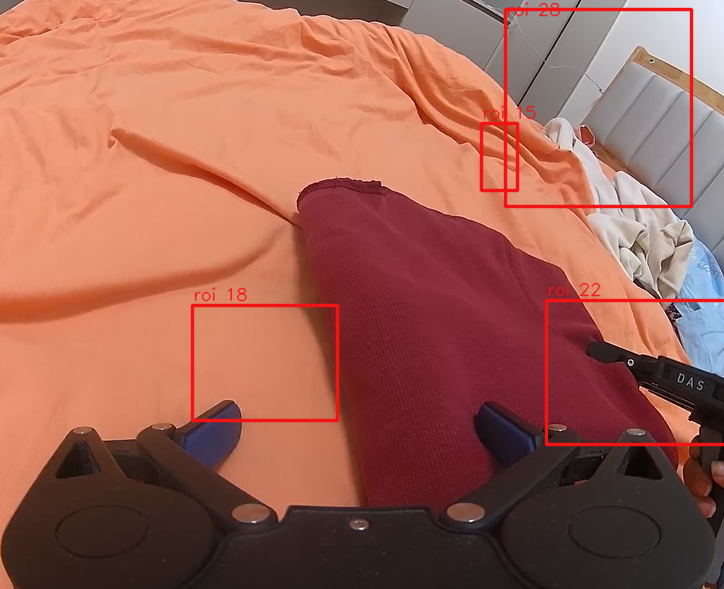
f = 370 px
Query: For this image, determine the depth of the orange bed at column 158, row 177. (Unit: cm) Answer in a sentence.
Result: Seen from the camera, the orange bed at column 158, row 177 lies at a depth of 26.0cm.
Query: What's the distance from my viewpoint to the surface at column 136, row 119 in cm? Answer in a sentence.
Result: The surface at column 136, row 119 has a depth from the camera of 28.4cm.
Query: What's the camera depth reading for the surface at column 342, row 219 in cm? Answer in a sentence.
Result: The range from the camera to the surface at column 342, row 219 is 22.8cm.
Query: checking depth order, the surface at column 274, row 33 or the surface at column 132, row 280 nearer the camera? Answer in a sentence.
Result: Measured from the camera, the closer of the surface at column 274, row 33 and the surface at column 132, row 280 is the surface at column 132, row 280.
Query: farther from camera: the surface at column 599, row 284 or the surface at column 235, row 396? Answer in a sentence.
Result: Seen from the camera, of the surface at column 599, row 284 and the surface at column 235, row 396 the further one is the surface at column 599, row 284.
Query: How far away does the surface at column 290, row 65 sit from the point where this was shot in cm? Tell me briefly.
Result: The surface at column 290, row 65 sits 57.1cm from the camera.
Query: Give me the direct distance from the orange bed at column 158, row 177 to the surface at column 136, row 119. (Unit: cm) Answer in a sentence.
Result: Measured point to point, the orange bed at column 158, row 177 and the surface at column 136, row 119 are 10.0cm apart.
